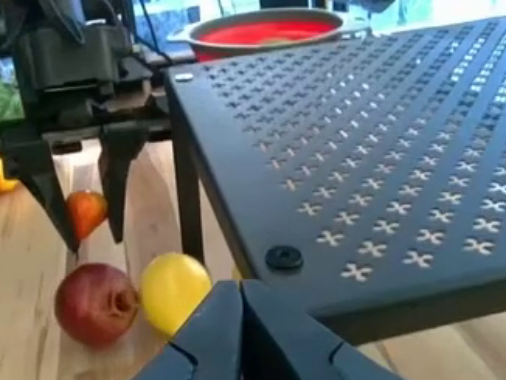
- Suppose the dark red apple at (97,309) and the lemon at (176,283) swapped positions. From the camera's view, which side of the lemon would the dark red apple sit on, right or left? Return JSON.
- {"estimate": "right"}
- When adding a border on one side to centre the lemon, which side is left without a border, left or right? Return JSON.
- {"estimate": "right"}
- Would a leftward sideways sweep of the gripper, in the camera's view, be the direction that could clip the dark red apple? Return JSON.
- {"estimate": "yes"}
